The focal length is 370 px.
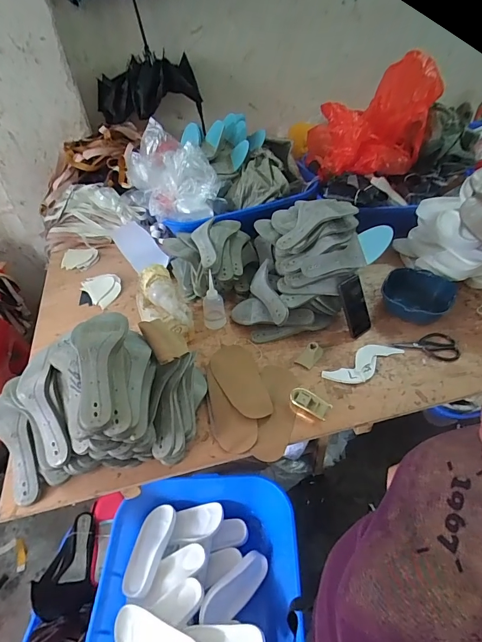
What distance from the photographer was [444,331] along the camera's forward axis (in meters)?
1.032

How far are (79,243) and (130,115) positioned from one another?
0.572m

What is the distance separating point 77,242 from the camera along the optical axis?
1.406 meters

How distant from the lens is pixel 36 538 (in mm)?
1331

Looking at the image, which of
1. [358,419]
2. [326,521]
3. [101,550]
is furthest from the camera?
[326,521]

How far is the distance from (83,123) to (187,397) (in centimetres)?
135.5

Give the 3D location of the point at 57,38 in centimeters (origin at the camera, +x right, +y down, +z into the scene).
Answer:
(-67.1, -103.0, 133.6)

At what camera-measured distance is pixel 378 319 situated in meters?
1.063

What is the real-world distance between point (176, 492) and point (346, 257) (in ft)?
2.848

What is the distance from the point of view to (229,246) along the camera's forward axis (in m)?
1.085

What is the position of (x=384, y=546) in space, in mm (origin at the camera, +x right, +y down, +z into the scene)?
(100, 157, 255)

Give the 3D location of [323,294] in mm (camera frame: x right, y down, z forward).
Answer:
(226, -72, 1001)

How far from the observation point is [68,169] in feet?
4.892

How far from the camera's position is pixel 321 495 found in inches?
55.00

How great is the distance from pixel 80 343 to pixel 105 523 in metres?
0.770

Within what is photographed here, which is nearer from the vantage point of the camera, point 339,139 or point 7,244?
point 339,139

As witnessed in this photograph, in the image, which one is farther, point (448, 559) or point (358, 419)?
point (358, 419)

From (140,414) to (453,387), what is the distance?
73.7cm

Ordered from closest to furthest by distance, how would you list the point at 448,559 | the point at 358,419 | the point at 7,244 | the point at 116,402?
the point at 448,559, the point at 116,402, the point at 358,419, the point at 7,244

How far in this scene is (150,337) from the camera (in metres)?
0.790

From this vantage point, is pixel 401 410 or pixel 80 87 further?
pixel 80 87

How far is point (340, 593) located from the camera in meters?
0.251

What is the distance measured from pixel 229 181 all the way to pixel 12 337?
1.077 metres
